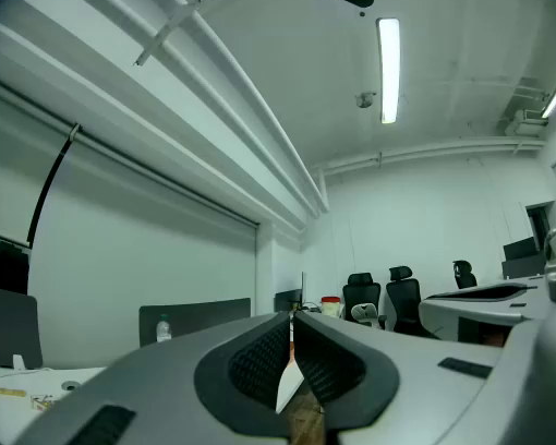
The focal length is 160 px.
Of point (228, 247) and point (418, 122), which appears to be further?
point (418, 122)

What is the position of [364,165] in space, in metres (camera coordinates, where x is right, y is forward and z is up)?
(1.374, 2.378, 0.934)

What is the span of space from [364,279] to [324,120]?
2.330 metres

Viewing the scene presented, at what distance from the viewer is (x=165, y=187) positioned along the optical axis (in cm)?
104.0

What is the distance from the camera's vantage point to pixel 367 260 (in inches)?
86.55

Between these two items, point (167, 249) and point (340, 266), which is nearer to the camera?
point (167, 249)

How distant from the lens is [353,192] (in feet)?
8.624

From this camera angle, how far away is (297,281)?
2.306 m

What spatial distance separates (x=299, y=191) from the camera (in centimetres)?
177.2

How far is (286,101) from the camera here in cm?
189.6

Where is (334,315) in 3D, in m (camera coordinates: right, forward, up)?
(0.518, 1.349, -0.869)

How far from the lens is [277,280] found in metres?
1.805

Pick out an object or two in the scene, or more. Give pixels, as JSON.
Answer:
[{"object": "strip light", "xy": [387, 68]}]

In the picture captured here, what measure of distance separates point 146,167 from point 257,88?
1.622 m

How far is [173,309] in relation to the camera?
2.225 ft

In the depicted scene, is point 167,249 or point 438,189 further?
point 438,189

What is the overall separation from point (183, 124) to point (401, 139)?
3104 millimetres

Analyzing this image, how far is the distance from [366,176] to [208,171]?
2.535 meters
